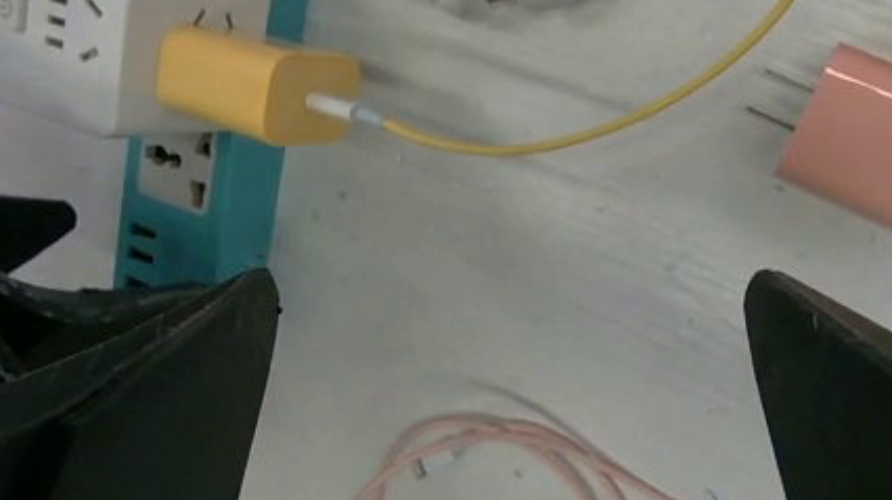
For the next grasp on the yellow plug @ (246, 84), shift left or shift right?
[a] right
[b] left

b

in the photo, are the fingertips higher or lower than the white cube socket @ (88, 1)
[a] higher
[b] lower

b

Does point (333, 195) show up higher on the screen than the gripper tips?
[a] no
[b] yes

b

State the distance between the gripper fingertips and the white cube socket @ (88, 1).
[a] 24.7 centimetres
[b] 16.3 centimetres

b

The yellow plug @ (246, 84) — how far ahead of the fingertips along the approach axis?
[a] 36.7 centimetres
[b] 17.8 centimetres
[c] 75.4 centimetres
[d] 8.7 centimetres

d

